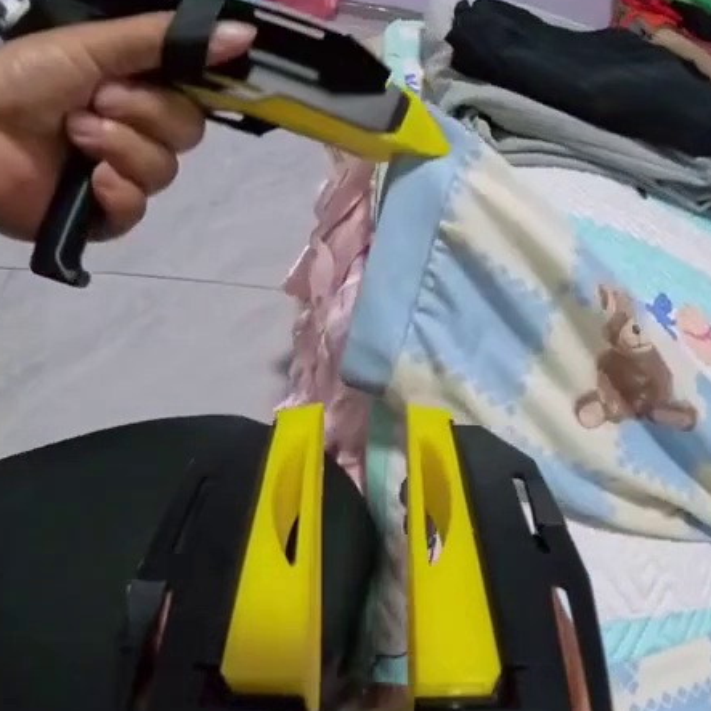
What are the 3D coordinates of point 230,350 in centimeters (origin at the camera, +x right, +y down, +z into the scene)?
(-23.8, -1.3, 84.7)

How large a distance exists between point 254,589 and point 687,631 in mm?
248

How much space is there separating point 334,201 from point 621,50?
0.34m

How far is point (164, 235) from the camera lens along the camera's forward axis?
3.158ft

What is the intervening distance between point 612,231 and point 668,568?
24.0cm

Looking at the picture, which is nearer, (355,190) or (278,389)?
(355,190)

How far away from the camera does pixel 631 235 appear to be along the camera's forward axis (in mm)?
315

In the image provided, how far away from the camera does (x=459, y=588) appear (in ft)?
0.22

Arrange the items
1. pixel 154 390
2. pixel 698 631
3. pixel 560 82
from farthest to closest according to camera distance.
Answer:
pixel 154 390
pixel 560 82
pixel 698 631

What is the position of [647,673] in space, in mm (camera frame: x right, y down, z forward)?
(146, 150, 158)

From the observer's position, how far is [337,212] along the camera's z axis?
1.411 feet

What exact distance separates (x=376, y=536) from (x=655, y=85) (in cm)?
43.8

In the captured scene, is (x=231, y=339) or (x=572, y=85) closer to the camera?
(x=572, y=85)

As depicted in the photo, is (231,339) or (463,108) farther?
(231,339)

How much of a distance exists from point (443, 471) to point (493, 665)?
0.04m

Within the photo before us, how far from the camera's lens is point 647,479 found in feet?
0.65

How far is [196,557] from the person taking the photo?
0.07 m

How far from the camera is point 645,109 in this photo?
0.31m

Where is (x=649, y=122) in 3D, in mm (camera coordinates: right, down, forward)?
(247, -207, 318)

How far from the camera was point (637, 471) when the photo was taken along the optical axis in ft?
0.66

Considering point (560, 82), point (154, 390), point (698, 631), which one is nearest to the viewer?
point (698, 631)

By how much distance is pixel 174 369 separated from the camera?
80.5 cm
